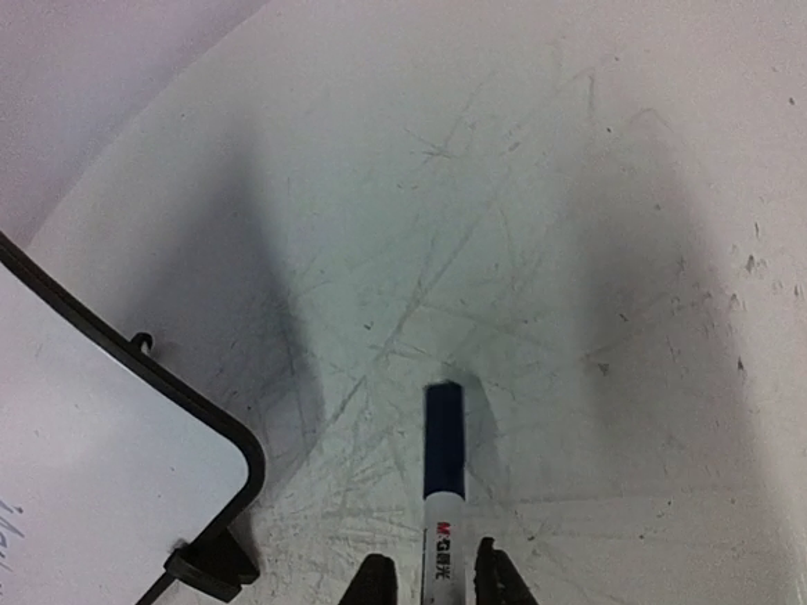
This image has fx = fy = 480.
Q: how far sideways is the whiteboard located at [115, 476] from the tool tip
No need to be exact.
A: 11 cm left
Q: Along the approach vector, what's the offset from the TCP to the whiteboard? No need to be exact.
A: Roughly 4 cm
